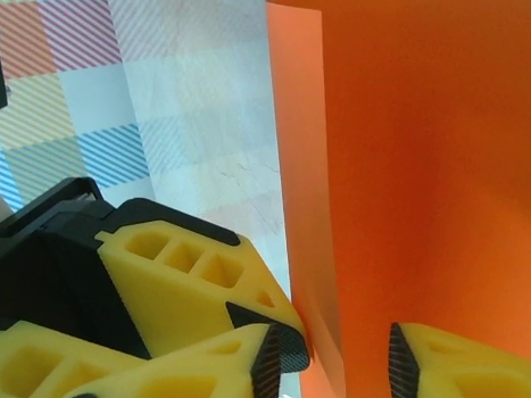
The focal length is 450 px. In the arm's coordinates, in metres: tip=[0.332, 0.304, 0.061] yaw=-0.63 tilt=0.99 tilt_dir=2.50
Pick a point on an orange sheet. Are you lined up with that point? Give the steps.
Orange sheet: pixel (517, 130)
Where the gripper would land if lowered vertically: (353, 334)
Gap right in the picture ≈ 0.004 m
Gap up in the picture ≈ 0.039 m
Picture right, in the arm's axes = (cos(yaw), sin(yaw)) = (cos(-0.63), sin(-0.63)) = (0.808, -0.589)
Picture up, in the arm's axes = (-sin(yaw), cos(yaw)) = (0.589, 0.808)
Move = gap right × picture right + gap up × picture up = 0.004 × (0.808, -0.589) + 0.039 × (0.589, 0.808) = (0.026, 0.029) m
Goal = tip + move = (0.332, 0.304) + (0.026, 0.029) = (0.358, 0.333) m
Length of the move = √(0.026² + 0.029²) = 0.039 m
Lined up (within 0.02 m)? 0.039 ≥ 0.02, so no
